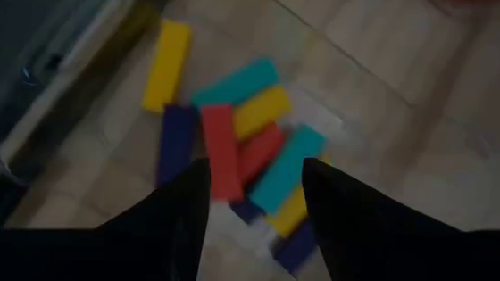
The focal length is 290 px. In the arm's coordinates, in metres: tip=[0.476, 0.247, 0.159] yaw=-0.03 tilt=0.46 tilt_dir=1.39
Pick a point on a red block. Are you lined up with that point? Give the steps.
Red block: pixel (227, 191)
Going straight down, the gripper lands at: (237, 163)
Error right in the picture ≈ -0.008 m
Error up in the picture ≈ -0.021 m
Picture right, in the arm's axes = (cos(yaw), sin(yaw)) = (cos(-0.03), sin(-0.03)) = (1.000, -0.030)
Picture up, in the arm's axes = (-sin(yaw), cos(yaw)) = (0.030, 1.000)
Move = error right * picture right + error up * picture up = -0.008 * (1.000, -0.030) + (-0.021) * (0.030, 1.000) = (-0.009, -0.021) m
Target = tip + move = (0.476, 0.247) + (-0.009, -0.021) = (0.467, 0.226) m
Length of the move = sqrt((-0.009)^2 + (-0.021)^2) = 0.023 m
Lined up (within 0.02 m)? 0.023 >= 0.02, so no
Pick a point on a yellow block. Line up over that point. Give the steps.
Yellow block: pixel (173, 41)
Going straight down, the gripper lands at: (237, 163)
Error right in the picture ≈ -0.051 m
Error up in the picture ≈ 0.099 m
Picture right, in the arm's axes = (cos(yaw), sin(yaw)) = (cos(-0.03), sin(-0.03)) = (1.000, -0.030)
Picture up, in the arm's axes = (-sin(yaw), cos(yaw)) = (0.030, 1.000)
Move = error right * picture right + error up * picture up = -0.051 * (1.000, -0.030) + 0.099 * (0.030, 1.000) = (-0.048, 0.101) m
Target = tip + move = (0.476, 0.247) + (-0.048, 0.101) = (0.428, 0.348) m
Length of the move = sqrt((-0.048)^2 + 0.101^2) = 0.112 m
Lined up already (within 0.02 m)? 0.112 >= 0.02, so no
